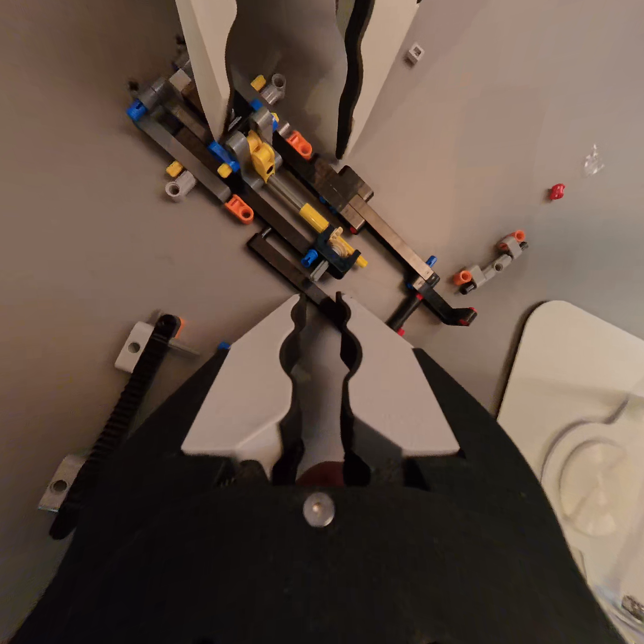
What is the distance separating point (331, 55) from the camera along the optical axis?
16.2 centimetres

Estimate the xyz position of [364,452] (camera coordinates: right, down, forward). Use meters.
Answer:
(0.011, 0.035, 0.073)

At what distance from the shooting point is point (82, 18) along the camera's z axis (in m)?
0.135

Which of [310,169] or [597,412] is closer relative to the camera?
[310,169]

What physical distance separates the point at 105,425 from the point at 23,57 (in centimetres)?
17.9

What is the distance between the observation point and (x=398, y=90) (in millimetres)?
171

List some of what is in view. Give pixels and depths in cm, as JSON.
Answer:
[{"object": "chassis", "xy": [348, 188], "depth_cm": 15.3}, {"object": "white tray", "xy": [575, 418], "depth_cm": 19.0}]

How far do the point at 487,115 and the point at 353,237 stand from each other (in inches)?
5.20

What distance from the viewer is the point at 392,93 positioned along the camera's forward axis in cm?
17.0

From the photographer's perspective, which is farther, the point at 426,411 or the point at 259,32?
the point at 259,32

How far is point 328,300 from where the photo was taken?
153mm

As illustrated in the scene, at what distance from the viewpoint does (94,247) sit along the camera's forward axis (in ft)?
0.439

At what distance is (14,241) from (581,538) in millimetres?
373

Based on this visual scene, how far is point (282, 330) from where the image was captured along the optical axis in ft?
0.336

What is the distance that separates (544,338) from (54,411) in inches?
11.36

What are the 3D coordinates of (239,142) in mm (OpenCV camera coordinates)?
(-36, -79, 119)

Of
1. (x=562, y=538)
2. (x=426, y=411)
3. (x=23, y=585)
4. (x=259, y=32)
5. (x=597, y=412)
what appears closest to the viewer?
(x=562, y=538)

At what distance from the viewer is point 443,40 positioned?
0.586 feet
